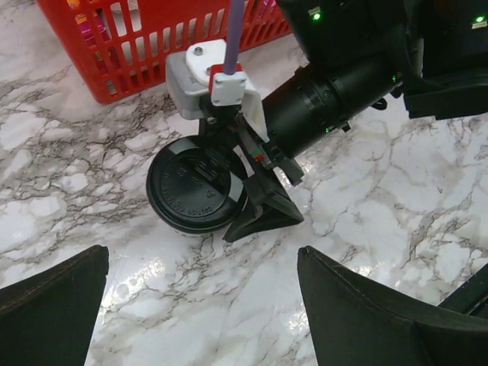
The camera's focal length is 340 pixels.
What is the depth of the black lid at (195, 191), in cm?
30.5
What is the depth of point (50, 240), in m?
0.374
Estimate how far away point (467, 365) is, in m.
0.052
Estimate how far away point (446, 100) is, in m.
0.214
